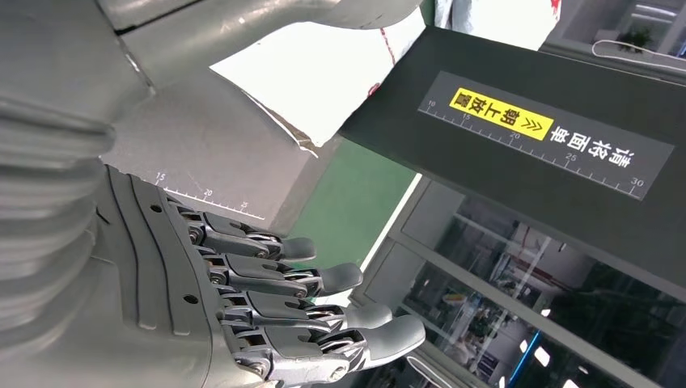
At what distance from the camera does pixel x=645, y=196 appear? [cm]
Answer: It's about 24.1 centimetres away.
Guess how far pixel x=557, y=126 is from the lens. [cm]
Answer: About 27.5 centimetres.
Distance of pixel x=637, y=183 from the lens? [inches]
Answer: That's 9.6 inches.
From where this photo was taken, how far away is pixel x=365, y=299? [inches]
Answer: Somewhere near 95.6 inches.
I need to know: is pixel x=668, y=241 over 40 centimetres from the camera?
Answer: no
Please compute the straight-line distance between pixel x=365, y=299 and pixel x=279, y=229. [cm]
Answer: Somewhere around 214.2 centimetres.
